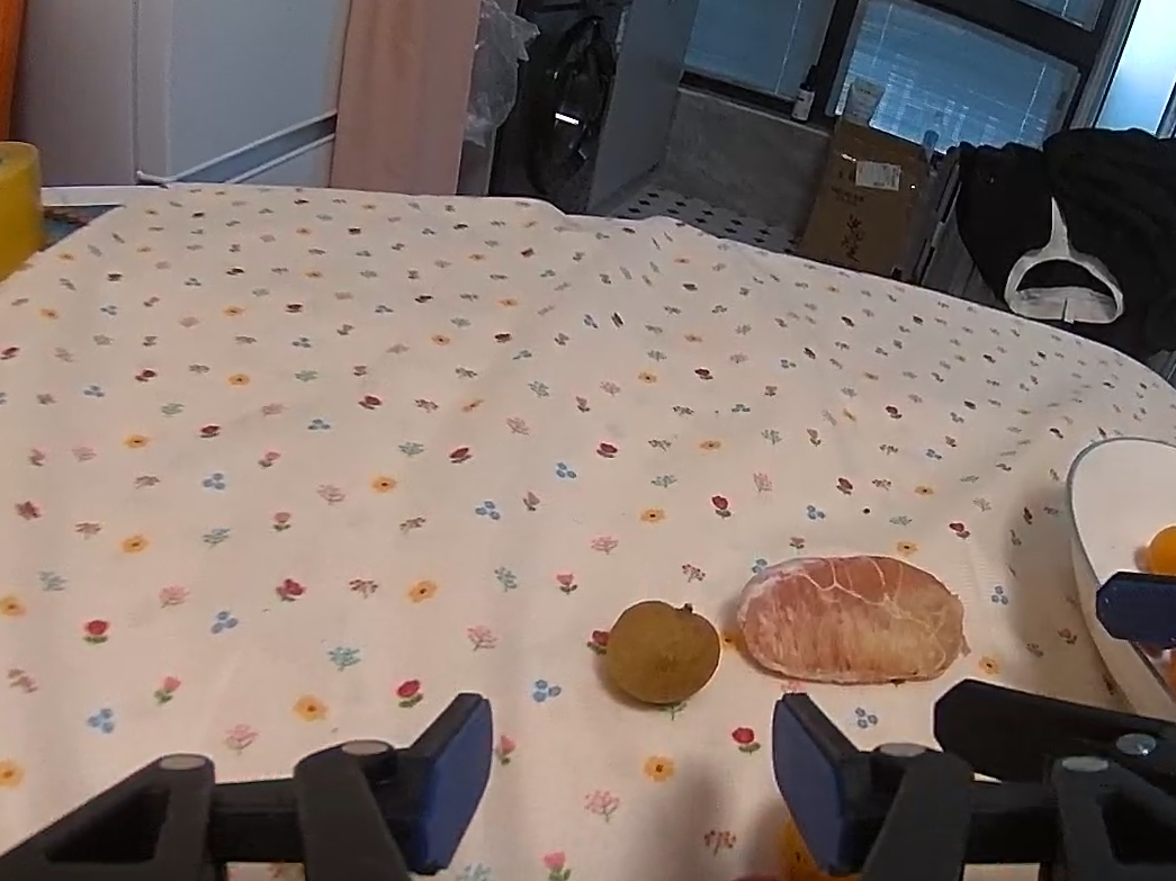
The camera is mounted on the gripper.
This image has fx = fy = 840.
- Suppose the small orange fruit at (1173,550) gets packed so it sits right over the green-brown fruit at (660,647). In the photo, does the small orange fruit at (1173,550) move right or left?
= left
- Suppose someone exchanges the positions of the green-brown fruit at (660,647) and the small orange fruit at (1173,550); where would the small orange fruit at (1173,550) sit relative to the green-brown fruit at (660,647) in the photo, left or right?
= left
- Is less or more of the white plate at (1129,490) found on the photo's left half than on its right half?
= less
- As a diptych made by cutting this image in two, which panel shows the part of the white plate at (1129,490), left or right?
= right
